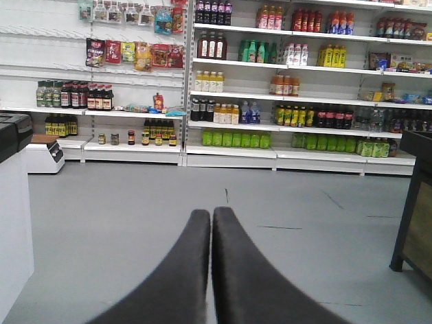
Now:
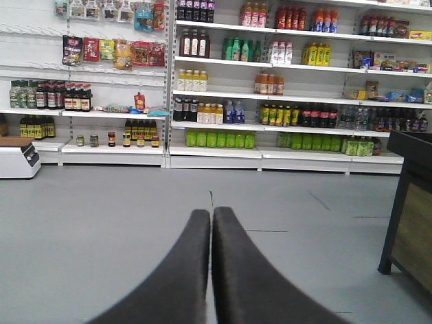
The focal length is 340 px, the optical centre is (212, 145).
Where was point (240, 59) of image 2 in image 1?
[256, 60]
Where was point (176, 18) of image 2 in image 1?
[195, 21]
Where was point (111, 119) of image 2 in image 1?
[131, 119]
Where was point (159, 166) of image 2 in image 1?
[176, 164]
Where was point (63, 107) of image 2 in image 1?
[86, 106]
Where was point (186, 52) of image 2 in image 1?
[204, 54]
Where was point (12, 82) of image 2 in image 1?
[39, 82]
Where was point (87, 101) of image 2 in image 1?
[109, 101]
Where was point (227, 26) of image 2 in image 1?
[244, 28]
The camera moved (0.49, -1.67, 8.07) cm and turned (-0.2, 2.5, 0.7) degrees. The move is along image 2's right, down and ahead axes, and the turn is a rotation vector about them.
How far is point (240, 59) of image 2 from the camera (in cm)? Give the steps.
Match in image 1: (256, 60)
Lens distortion: small
With the camera's turn undone = (256, 60) rotated by (0.2, -2.5, -0.7) degrees = (240, 59)
Shift in x = 240 - 240 = 0 px, too small to triangulate
Depth by eye ~ 303.5 cm
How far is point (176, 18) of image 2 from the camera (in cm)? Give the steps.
Match in image 1: (195, 21)
Lens distortion: small
With the camera's turn undone = (195, 21) rotated by (0.2, -2.5, -0.7) degrees = (179, 20)
Shift in x = 179 - 176 = 3 px, too small to triangulate
Depth by eye ~ 289.7 cm
